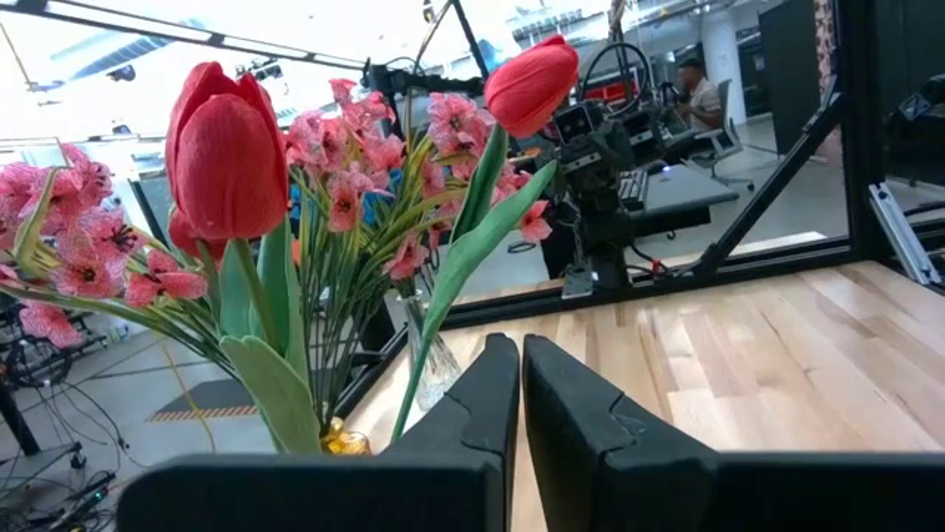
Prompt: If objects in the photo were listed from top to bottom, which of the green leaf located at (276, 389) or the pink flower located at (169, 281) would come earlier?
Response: the pink flower

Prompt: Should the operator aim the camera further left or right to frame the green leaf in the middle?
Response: left

